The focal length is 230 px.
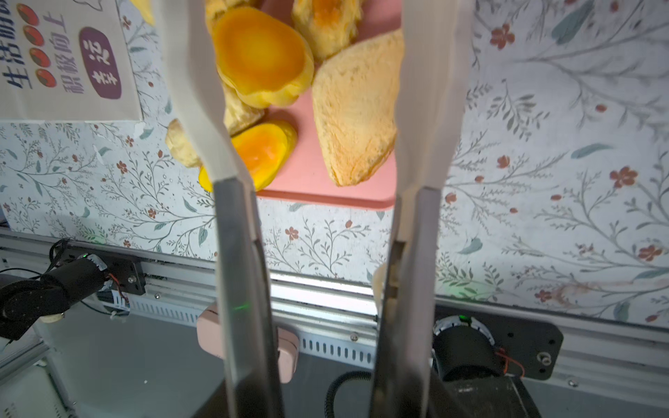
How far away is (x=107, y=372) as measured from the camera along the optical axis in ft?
1.769

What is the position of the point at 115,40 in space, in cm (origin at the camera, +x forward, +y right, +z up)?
(28.6, -26.5, 18.6)

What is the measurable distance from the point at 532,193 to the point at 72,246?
722 millimetres

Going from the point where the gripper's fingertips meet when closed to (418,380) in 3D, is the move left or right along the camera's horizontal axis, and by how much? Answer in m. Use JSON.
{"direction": "right", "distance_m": 0.021}

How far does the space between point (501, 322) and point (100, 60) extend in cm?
54.6

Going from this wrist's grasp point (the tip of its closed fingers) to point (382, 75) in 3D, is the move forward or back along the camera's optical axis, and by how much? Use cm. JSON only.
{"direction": "forward", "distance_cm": 10.1}

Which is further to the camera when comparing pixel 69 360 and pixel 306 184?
pixel 69 360

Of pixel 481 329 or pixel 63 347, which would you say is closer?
pixel 481 329

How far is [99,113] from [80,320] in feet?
1.619

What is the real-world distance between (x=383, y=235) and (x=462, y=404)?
0.511 ft

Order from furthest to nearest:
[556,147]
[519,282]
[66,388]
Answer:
[66,388], [519,282], [556,147]

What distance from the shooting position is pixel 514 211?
24.1cm

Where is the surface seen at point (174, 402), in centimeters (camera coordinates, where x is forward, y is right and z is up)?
(50.2, -34.1, -40.2)

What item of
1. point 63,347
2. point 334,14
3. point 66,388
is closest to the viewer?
point 334,14

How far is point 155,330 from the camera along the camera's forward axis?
0.446m

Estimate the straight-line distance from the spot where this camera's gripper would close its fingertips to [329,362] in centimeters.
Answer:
31.7

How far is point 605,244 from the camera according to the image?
0.229 m

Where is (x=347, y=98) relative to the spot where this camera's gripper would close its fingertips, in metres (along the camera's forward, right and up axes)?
(0.114, 0.015, 0.138)

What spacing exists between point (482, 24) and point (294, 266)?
321 mm

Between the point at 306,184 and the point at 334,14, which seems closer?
the point at 334,14

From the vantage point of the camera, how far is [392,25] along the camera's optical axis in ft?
0.728

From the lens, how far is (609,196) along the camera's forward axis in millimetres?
218

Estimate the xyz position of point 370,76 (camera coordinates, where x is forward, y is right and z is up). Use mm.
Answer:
(198, 33, 101)

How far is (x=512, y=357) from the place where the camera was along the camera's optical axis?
0.898ft

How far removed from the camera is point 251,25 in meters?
0.192

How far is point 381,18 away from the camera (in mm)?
223

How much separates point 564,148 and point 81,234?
0.716 m
